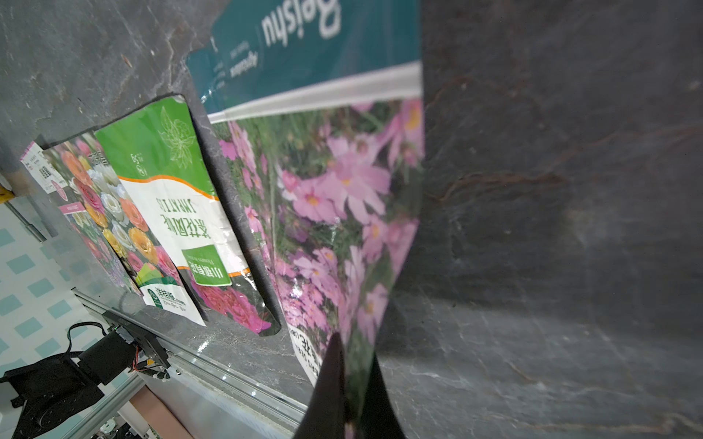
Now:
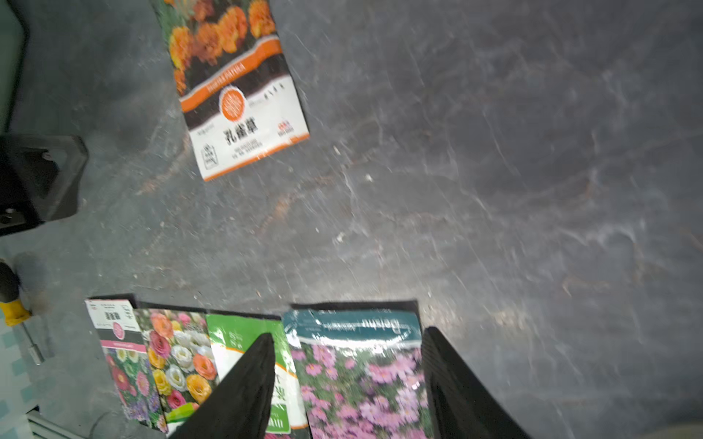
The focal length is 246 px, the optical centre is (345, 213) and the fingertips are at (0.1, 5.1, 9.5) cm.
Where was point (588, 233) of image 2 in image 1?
out of view
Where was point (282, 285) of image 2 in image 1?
[145, 22]
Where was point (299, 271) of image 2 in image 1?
out of view
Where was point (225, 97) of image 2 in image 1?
out of view
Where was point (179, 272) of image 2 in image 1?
[49, 73]
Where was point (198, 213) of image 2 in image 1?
out of view
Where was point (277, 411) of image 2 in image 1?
[211, 255]
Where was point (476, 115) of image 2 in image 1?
out of view
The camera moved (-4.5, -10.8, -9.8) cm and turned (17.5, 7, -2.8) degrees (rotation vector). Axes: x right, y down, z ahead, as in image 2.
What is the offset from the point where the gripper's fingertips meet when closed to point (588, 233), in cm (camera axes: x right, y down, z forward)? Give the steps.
Same point in image 1: out of view, so can't triangulate
Depth by eye ≈ 13.3 cm
Right of the camera = (x - centre x) · depth / focal length = (588 - 345) · 13.3 / 246 = 13.1 cm
Down from the camera = (y - centre y) · depth / focal length = (233 - 213) · 13.3 / 246 = 1.1 cm
Offset = (right, down, depth) - fingertips = (13.1, 1.1, 13.3) - (0.1, 5.1, 9.5) = (13.0, -4.0, 3.8) cm
Would closing now pinch that exact spot? no
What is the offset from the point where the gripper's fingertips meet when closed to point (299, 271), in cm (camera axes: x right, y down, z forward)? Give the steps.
Same point in image 1: out of view, so can't triangulate
Depth by eye ≈ 20.6 cm
Right of the camera ≈ -3.8 cm
Down from the camera ≈ 4.6 cm
Offset = (right, down, depth) - fingertips = (-3.8, 4.6, 20.6) - (0.1, 5.1, 9.5) = (-3.9, -0.5, 11.1) cm
Would closing now pinch that exact spot? no
